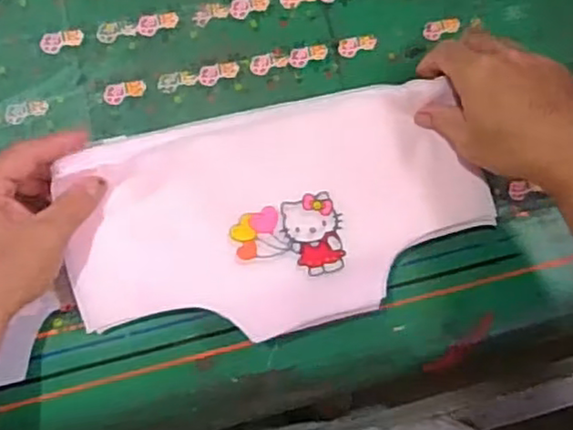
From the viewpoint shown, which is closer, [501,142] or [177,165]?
[501,142]

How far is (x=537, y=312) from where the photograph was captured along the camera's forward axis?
22.66 inches

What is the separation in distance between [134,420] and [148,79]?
271mm

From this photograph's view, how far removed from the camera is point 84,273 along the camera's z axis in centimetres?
50.9

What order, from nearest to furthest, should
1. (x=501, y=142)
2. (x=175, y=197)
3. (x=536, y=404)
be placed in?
(x=501, y=142), (x=175, y=197), (x=536, y=404)

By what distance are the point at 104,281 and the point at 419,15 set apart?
0.345 meters

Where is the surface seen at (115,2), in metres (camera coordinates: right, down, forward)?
(-0.140, -0.174, 0.556)

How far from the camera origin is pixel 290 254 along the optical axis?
1.713 feet

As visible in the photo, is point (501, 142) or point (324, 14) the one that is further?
point (324, 14)

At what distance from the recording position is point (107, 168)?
0.512m

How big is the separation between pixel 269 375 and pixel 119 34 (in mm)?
303

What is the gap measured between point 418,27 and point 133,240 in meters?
0.300

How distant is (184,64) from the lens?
55.2 cm

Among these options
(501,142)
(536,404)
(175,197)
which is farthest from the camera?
(536,404)

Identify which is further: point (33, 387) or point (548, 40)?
point (548, 40)

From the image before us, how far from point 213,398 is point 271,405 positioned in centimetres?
4.8

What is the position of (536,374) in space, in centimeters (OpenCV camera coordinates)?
(21.9, 14.0, 57.7)

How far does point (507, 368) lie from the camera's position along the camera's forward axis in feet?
1.885

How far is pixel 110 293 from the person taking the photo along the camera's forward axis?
51.2cm

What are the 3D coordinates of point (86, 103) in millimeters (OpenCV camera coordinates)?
(-159, -89, 543)

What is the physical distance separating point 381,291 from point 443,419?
0.359 feet

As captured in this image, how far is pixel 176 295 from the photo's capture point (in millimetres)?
515

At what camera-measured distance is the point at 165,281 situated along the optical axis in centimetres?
51.8
